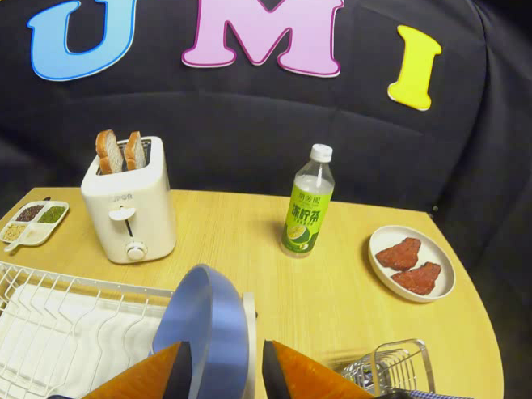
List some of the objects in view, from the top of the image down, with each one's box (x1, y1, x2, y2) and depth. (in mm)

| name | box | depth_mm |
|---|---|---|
| bread slice | [96, 129, 125, 174] | 347 |
| bread slice | [124, 131, 147, 170] | 348 |
| white toaster | [81, 136, 176, 264] | 322 |
| green plastic bottle | [281, 144, 335, 258] | 342 |
| white divided dish | [368, 225, 455, 303] | 463 |
| metal wire basket | [340, 339, 435, 396] | 271 |

